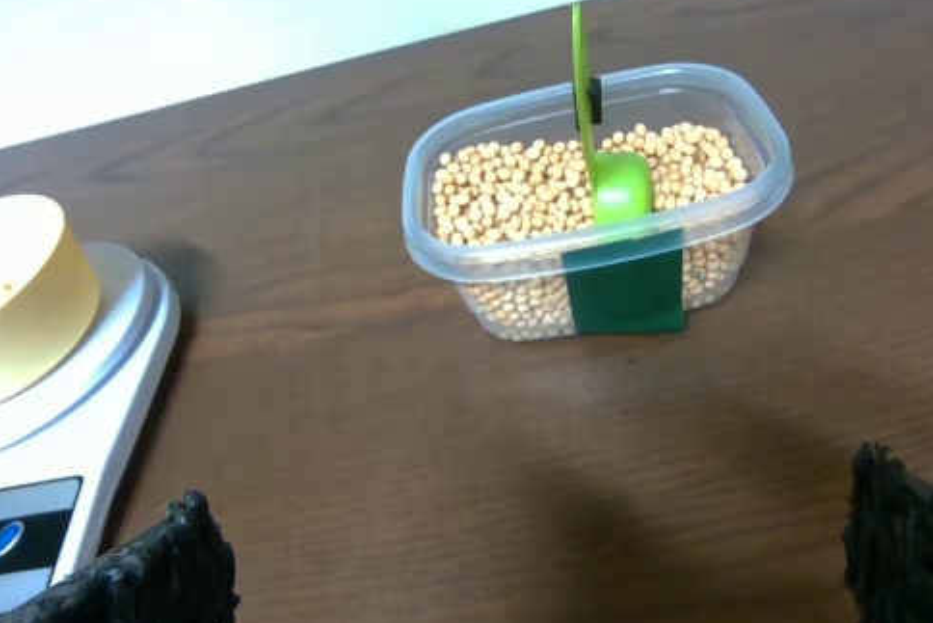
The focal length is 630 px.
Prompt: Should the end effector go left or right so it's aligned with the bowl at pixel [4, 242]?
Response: Left

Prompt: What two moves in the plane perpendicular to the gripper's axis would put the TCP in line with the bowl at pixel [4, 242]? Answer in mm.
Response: Left by 278 mm / down by 32 mm

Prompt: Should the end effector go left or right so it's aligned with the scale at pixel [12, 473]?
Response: Left

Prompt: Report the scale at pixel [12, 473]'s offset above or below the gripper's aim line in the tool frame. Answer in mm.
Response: Down by 110 mm

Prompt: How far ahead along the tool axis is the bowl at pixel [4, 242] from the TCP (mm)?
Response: ~247 mm

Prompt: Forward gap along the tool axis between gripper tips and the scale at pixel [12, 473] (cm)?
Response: ~15.1 cm

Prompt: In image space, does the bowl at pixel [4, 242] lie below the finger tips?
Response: No

